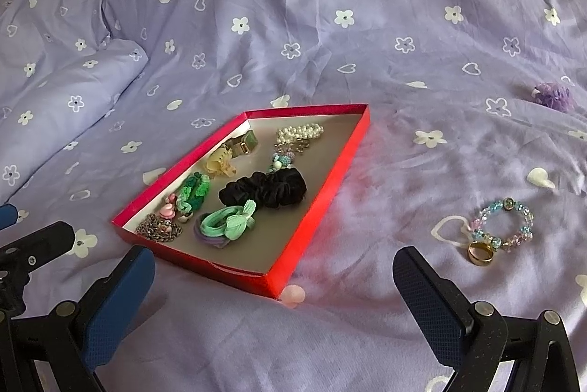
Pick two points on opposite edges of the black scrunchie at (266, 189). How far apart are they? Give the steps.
Physical span ≈ 8.8 cm
Edge pixels: (218, 196), (306, 185)
Apparent span = √((306 − 218)² + (196 − 185)²) = 89 px
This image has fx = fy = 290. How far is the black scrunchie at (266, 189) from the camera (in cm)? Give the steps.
Depth = focal length × physical span ÷ apparent span = 290 × 8.8 ÷ 89 = 28.7 cm
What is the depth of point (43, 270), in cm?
23.6
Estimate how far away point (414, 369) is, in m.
0.099
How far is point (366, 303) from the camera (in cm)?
15.9
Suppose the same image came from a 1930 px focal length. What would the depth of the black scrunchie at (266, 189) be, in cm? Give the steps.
Depth = focal length × physical span ÷ apparent span = 1930 × 8.8 ÷ 89 = 190.8 cm
